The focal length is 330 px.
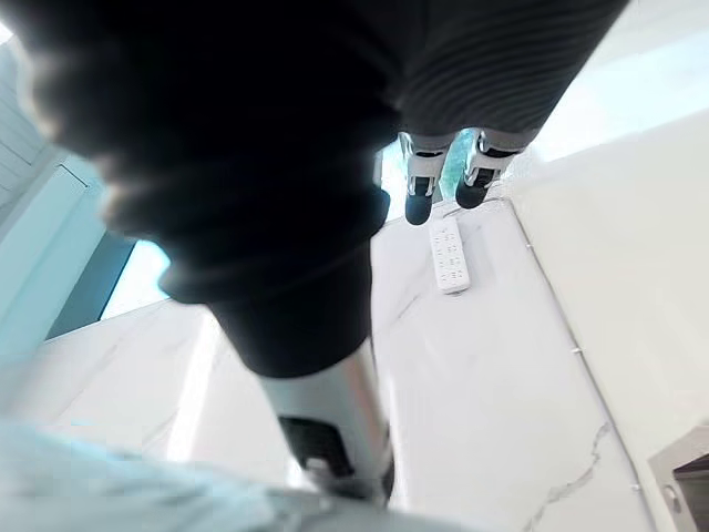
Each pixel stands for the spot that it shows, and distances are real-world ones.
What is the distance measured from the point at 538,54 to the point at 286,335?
0.085 m

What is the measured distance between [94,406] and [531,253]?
1.359 meters

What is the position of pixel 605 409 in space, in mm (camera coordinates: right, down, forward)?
(415, 209, 533)

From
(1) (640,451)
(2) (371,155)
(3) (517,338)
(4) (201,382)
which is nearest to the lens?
(2) (371,155)

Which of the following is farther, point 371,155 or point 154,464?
point 154,464

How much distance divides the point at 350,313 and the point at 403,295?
751mm

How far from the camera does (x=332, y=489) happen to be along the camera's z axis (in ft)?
0.250

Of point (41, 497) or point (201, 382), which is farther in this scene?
point (201, 382)

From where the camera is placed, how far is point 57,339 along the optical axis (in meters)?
1.435

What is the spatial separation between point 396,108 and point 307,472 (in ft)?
0.257

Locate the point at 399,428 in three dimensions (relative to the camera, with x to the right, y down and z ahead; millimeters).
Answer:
(105, 294, 657)

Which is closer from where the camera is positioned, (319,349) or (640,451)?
(319,349)

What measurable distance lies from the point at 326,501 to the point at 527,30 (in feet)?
0.364

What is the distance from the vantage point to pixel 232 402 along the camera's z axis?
0.853m

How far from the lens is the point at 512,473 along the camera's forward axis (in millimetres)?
548

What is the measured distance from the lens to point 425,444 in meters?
0.623

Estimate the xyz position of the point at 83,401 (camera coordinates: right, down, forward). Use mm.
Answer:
(-889, 417, 1128)

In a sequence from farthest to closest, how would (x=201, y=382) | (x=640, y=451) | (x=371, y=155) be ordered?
1. (x=201, y=382)
2. (x=640, y=451)
3. (x=371, y=155)

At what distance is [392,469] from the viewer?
0.086 metres

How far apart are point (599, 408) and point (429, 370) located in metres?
0.282

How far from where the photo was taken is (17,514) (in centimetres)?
7.4

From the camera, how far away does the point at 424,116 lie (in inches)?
3.92

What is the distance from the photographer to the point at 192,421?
879 millimetres
